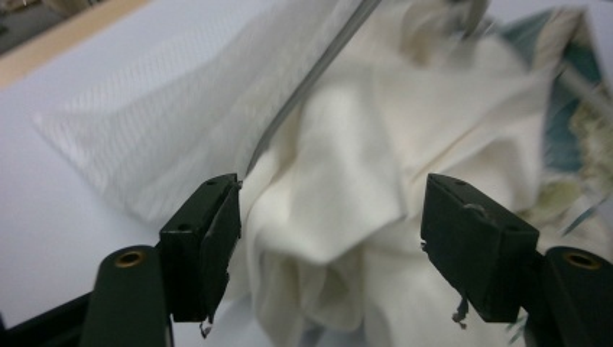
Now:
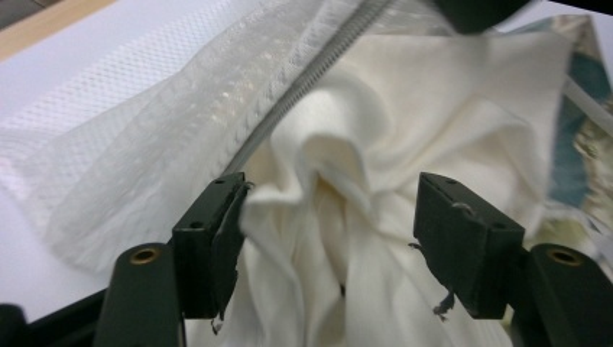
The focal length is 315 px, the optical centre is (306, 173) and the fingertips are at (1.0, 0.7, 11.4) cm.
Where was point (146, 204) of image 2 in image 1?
[192, 168]
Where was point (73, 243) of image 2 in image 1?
[128, 197]
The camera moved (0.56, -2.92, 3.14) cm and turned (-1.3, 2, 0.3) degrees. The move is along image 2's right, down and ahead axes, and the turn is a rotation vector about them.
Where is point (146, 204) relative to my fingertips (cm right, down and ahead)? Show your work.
In image 1: (192, 168)
Lens distortion: small
Without the rotation = (192, 168) rotated by (1.3, -2, -0.3) degrees = (179, 161)
Disparity in y = 161 − 204 = -43 px
Pixels from centre = 161 − 173 = -12 px
Depth = (focal length × move down − pixels from centre × move ahead) / disparity = (315 × (-2.92) − (-12) × 3.14) / (-43) = (-919.8 − (-37.68)) / (-43) = -882.12 / (-43) = 20.5 cm
Right of the camera = (x − centre x) × depth / focal length = (146 − 306) × 20.5 / 315 = -10.4 cm
Down from the camera = (y − centre y) × depth / focal length = (204 − 173) × 20.5 / 315 = 2.0 cm
From the fingertips = (right, down, depth) − fingertips = (-10.4, 2.0, 20.5) − (1.0, 0.7, 11.4) = (-11.4, 1.3, 9.1) cm
Between the fingers? no
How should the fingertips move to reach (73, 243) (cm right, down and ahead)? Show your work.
In image 1: (128, 197)
Lens distortion: small
Without the rotation = (128, 197) rotated by (1.3, -2, -0.3) degrees = (114, 191)
Disparity in y = 191 − 243 = -52 px
Pixels from centre = 191 − 173 = 18 px
Depth = (focal length × move down − pixels from centre × move ahead) / disparity = (315 × (-2.92) − 18 × 3.14) / (-52) = (-919.8 − 56.52) / (-52) = -976.32 / (-52) = 18.8 cm
Right of the camera ≈ -14.1 cm
Down from the camera ≈ 4.2 cm
From the fingertips = (right, down, depth) − fingertips = (-14.1, 4.2, 18.8) − (1.0, 0.7, 11.4) = (-15.1, 3.5, 7.4) cm
Between the fingers? no
